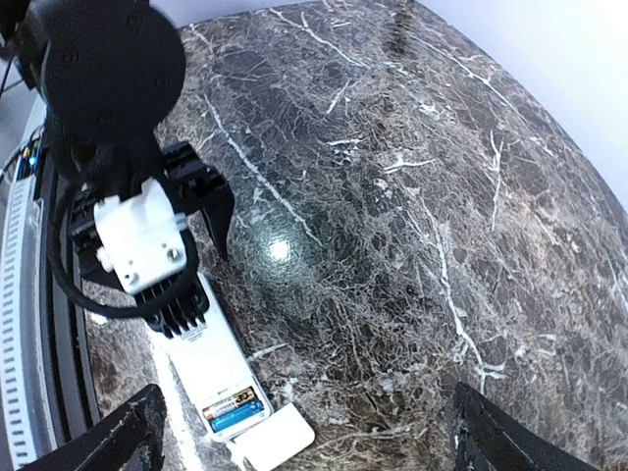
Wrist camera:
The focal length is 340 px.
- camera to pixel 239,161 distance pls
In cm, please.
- Depth: 36.1 cm.
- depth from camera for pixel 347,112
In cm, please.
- Around 40.5 cm.
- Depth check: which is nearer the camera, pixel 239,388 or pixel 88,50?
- Going with pixel 88,50.
